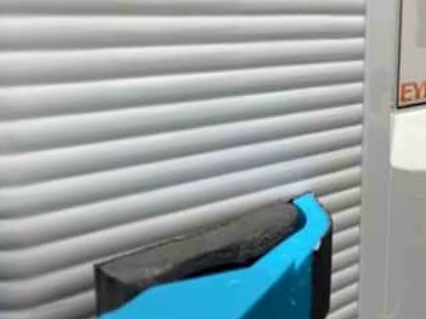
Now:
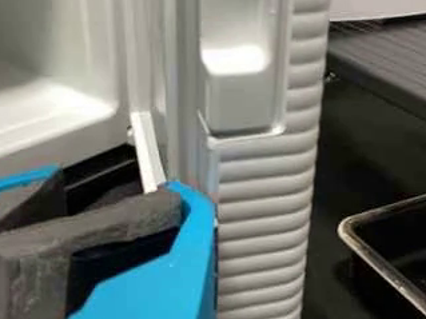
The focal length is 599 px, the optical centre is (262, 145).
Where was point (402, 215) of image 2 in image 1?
out of view
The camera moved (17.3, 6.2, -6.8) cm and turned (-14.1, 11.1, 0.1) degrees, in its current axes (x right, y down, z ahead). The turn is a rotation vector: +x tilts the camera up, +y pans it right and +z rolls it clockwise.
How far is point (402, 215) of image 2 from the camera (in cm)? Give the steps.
Match in image 1: out of view, so can't triangulate
Depth by eye ≈ 47.0 cm
